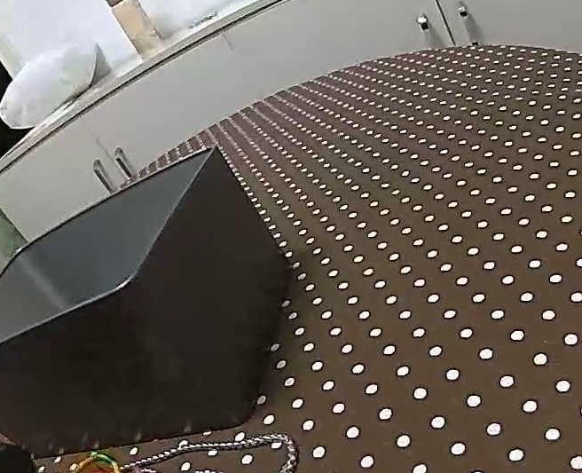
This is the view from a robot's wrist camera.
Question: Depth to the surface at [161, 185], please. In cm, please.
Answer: 24.1 cm.

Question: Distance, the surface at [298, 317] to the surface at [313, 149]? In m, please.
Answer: 0.166 m.

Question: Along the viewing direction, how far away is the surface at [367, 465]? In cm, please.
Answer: 14.7 cm.

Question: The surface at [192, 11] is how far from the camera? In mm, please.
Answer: 1419 mm.

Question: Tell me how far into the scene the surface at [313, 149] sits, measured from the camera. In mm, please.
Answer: 359 mm.

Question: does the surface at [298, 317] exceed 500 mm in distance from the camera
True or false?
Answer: False.

